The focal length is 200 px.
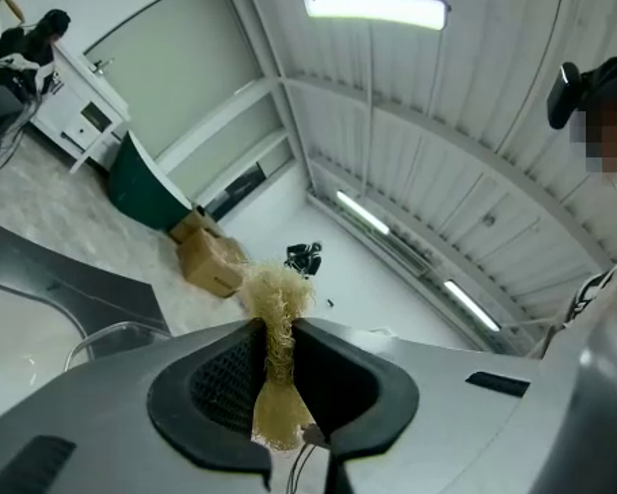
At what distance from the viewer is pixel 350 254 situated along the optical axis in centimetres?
471.8

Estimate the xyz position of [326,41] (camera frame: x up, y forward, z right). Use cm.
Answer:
(219.5, 160.5, 28.6)

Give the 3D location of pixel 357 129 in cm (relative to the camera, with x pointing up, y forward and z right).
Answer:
(158.1, 255.0, 71.4)

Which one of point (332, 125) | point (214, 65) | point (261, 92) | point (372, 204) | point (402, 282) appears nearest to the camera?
point (214, 65)

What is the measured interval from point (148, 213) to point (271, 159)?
2.545 meters

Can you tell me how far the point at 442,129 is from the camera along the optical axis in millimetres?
1577

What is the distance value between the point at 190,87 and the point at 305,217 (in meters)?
3.780

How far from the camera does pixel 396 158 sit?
2.473 metres

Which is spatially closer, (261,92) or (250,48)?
(250,48)

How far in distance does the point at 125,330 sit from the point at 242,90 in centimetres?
320.6

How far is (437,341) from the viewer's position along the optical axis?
3.818 meters

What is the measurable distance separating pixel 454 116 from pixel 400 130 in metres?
0.694

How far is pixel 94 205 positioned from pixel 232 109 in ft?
6.989

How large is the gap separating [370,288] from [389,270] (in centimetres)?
56.3

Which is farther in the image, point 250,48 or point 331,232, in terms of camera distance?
point 331,232

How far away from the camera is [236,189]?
3656mm

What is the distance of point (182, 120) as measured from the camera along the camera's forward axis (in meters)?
2.041

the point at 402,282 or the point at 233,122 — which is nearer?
the point at 233,122

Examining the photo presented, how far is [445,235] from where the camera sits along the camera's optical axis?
9.475 feet

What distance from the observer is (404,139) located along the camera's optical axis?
6.976ft

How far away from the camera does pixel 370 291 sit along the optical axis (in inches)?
173.84

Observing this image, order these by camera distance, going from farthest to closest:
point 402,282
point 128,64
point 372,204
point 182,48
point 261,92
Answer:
point 402,282
point 372,204
point 261,92
point 182,48
point 128,64

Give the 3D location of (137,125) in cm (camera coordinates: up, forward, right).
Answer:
(141.4, 166.2, -200.3)
